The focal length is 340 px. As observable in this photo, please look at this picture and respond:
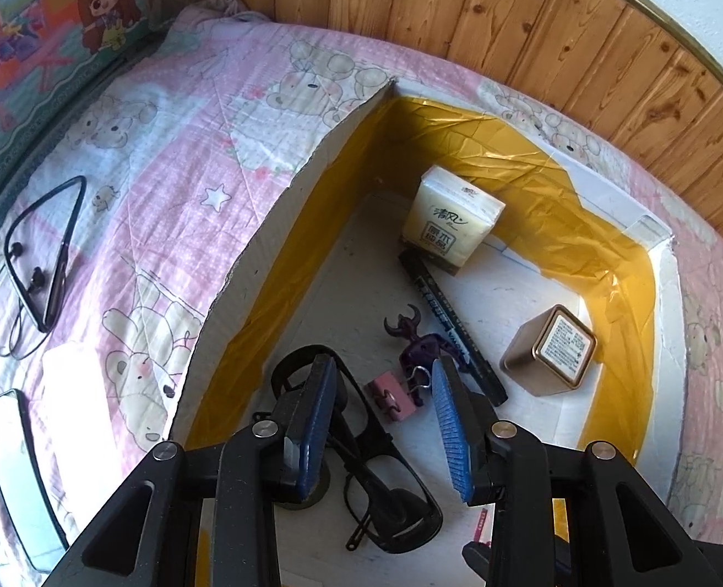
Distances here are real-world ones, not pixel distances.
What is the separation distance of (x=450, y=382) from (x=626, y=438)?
0.154m

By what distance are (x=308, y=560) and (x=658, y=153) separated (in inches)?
25.38

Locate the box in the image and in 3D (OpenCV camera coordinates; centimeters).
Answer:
(298, 177), at (-2.7, -4.9, 13.6)

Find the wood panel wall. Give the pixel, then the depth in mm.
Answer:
(551,23), 265 mm

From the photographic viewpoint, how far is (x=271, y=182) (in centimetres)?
27.8

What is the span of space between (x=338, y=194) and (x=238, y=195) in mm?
117

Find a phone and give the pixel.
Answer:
(17, 468)

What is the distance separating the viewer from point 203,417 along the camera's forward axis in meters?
0.133

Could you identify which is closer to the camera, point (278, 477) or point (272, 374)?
point (278, 477)

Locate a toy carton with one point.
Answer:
(39,28)

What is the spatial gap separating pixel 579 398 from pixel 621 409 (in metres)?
0.054

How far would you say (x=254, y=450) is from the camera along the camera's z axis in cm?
7.2

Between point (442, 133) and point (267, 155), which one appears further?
point (267, 155)

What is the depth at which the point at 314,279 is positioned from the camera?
9.62 inches

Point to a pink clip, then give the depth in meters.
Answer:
(386, 397), 0.207 meters

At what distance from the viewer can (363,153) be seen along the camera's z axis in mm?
201

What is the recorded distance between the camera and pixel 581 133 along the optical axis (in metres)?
0.355

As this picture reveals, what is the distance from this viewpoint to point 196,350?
0.107 metres

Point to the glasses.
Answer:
[380,485]

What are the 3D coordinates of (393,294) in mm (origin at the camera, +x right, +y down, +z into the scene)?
(24, 1, 250)

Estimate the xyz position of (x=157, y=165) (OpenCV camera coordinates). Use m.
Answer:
(-0.201, -0.121, 0.272)

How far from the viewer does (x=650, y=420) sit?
0.437 ft
